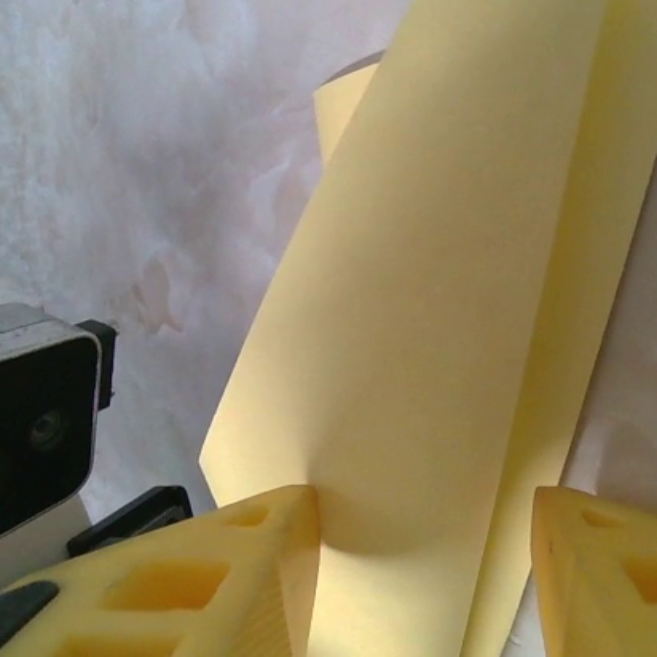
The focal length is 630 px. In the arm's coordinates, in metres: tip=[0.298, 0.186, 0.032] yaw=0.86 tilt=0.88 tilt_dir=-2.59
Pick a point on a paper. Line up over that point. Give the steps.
Paper: at (410, 378)
Going straight down, the gripper lands at: (437, 512)
Gap right in the image ≈ -0.004 m
Gap up in the image ≈ 0.020 m
Image right, in the arm's axes = (cos(yaw), sin(yaw)) = (cos(0.86), sin(0.86)) = (0.652, 0.758)
Image up, in the arm's axes = (-sin(yaw), cos(yaw)) = (-0.758, 0.652)
Move = gap right × image right + gap up × image up = -0.004 × (0.652, 0.758) + 0.020 × (-0.758, 0.652) = (-0.018, 0.010) m
Goal = tip + move = (0.298, 0.186) + (-0.018, 0.010) = (0.280, 0.196) m
Distance to move = √((-0.018)² + 0.010²) = 0.021 m
Lined up to begin with (within 0.02 m)? 0.021 ≥ 0.02, so no
